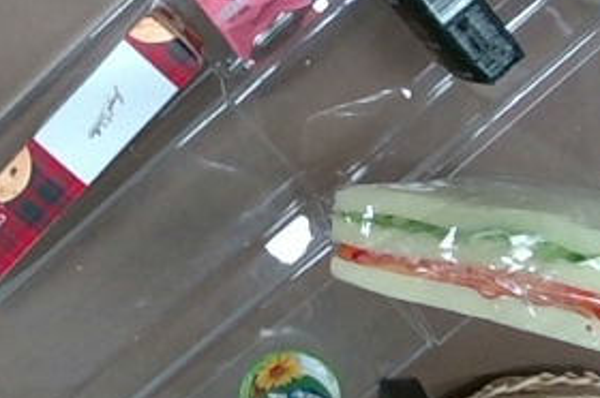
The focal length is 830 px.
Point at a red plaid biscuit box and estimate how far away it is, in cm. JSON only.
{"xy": [155, 60], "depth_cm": 43.4}
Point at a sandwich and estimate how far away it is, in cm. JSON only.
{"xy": [575, 264], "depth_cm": 31.6}
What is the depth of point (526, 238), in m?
0.33
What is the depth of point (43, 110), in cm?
55.3
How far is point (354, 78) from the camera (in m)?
0.54
